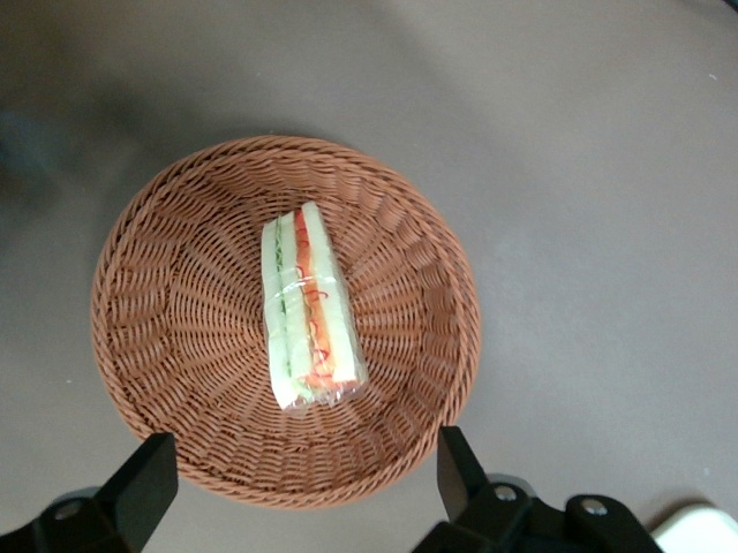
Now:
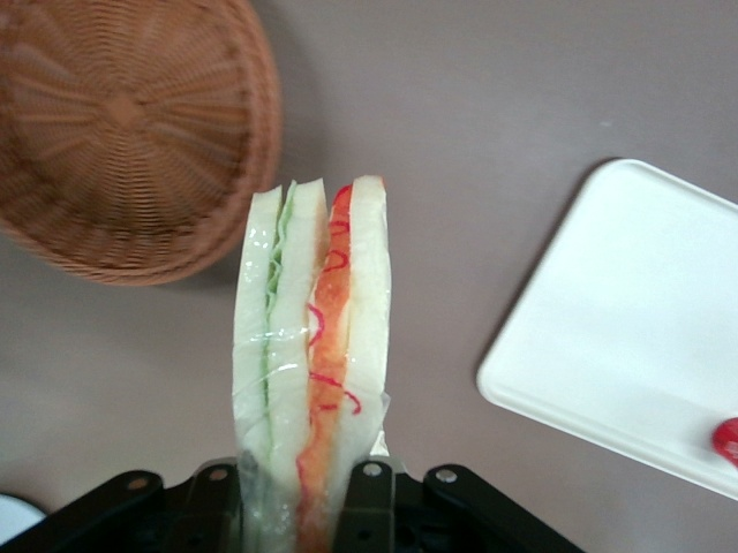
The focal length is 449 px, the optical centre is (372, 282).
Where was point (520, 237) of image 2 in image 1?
hidden
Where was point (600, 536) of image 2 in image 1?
out of view
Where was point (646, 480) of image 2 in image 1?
out of view
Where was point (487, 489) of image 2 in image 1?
on the gripper
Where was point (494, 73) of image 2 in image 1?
[638, 399]
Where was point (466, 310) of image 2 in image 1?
out of view
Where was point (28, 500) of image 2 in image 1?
out of view
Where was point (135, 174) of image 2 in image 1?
hidden
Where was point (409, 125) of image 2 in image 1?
[550, 415]
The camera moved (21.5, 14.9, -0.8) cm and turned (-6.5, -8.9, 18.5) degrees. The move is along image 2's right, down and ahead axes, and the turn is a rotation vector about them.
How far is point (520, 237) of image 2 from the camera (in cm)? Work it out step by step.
In image 1: hidden, so can't triangulate
Depth by eye ≈ 42.0 cm
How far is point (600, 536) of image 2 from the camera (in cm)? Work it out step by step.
In image 1: out of view, so can't triangulate
Depth by eye ≈ 52.6 cm
